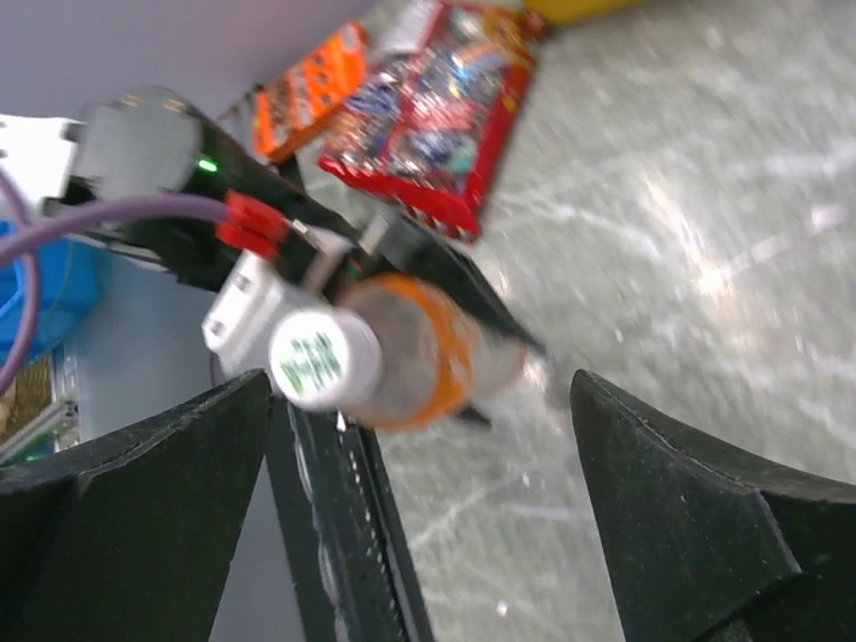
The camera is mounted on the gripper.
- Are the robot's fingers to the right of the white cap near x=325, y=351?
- Yes
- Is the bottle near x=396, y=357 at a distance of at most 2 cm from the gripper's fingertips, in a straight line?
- No
